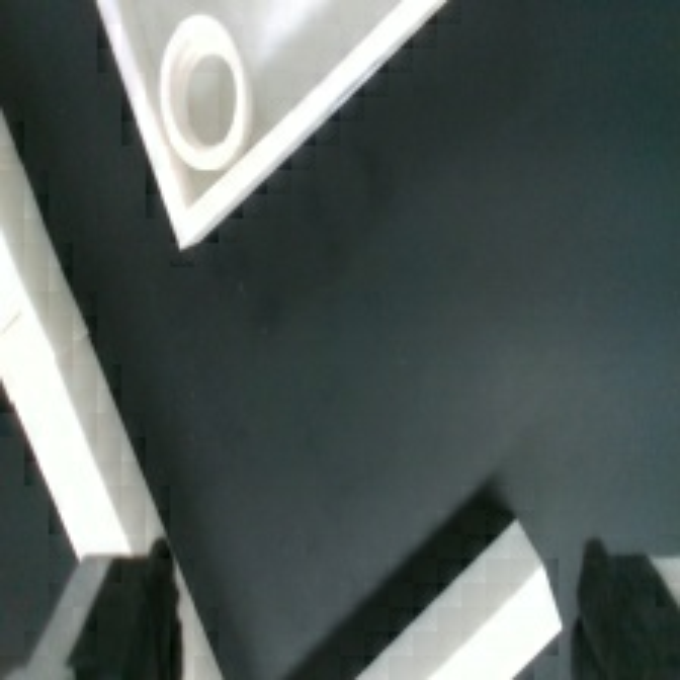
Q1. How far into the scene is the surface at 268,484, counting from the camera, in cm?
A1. 22.8 cm

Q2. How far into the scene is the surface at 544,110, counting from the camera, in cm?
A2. 22.0 cm

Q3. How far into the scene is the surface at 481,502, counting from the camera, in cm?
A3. 23.7 cm

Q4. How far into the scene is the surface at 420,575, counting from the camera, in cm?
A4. 23.9 cm

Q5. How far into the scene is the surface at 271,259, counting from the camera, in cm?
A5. 21.9 cm

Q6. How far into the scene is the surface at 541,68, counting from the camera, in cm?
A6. 21.9 cm

